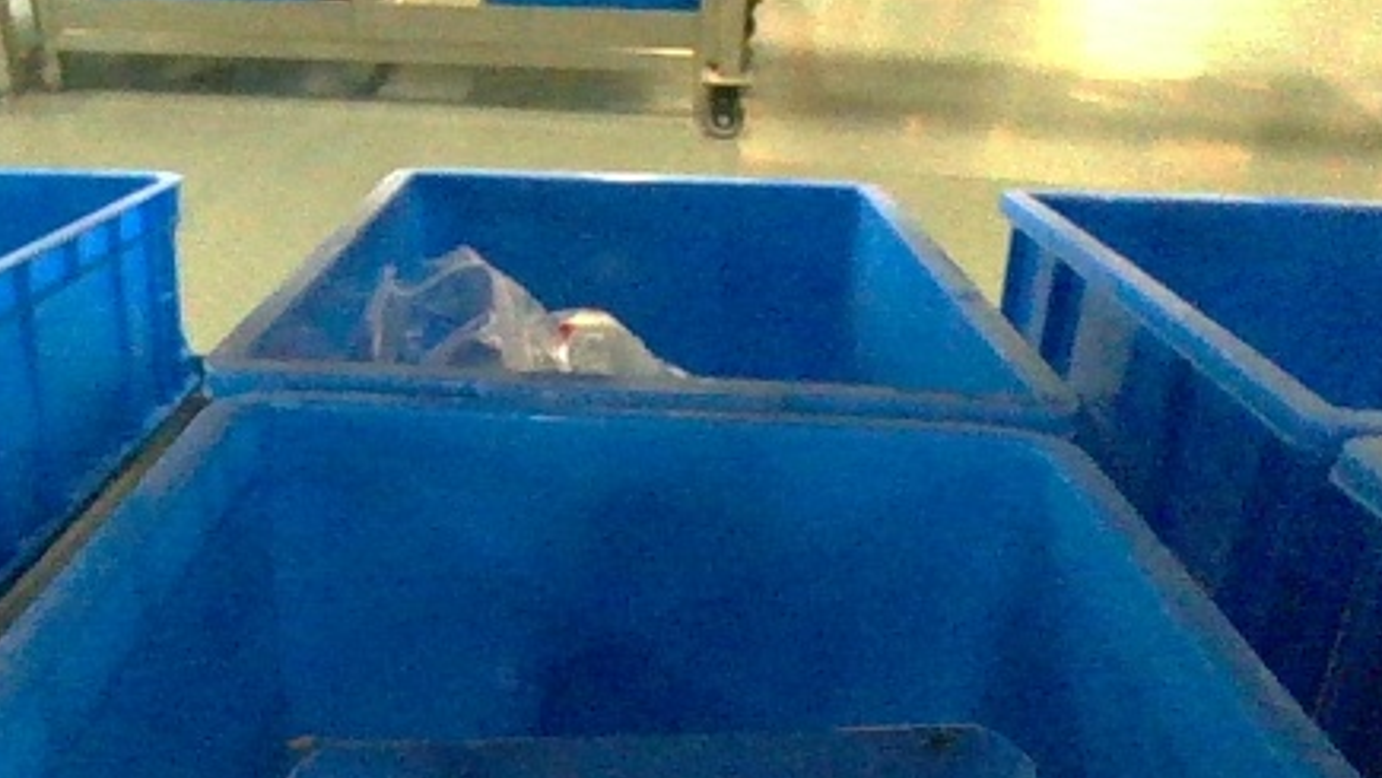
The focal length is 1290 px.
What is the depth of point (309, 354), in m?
0.616
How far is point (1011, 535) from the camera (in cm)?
46.8
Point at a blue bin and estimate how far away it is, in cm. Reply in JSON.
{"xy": [846, 277], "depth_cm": 89.1}
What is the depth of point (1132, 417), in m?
0.663
